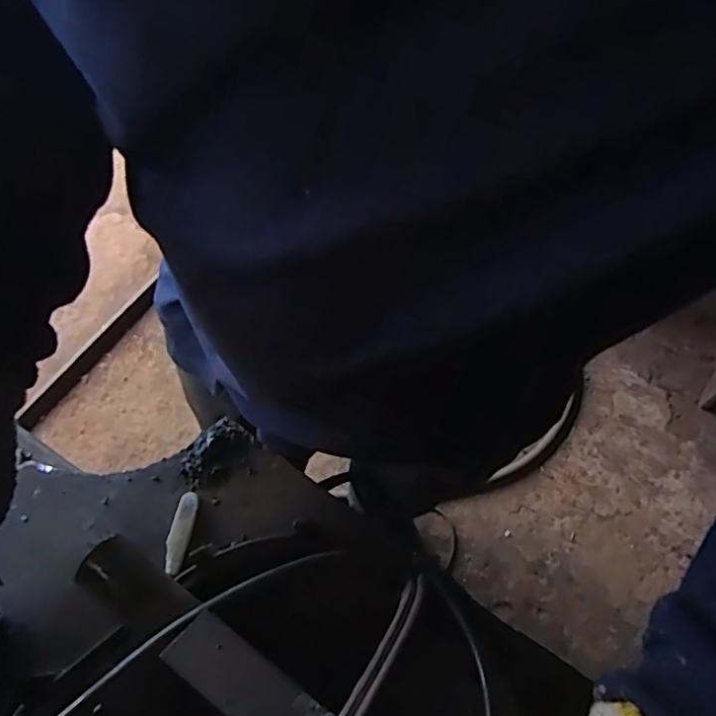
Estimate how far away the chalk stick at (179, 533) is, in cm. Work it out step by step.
Edges: (193, 491), (168, 575)
True size ≈ 5.3 cm
Apparent size = √((193 - 168)² + (575 - 491)²) = 88 px
Focal length ≈ 590 px
Distance = focal length × true size / apparent size = 590 × 5.3 / 88 = 35.5 cm
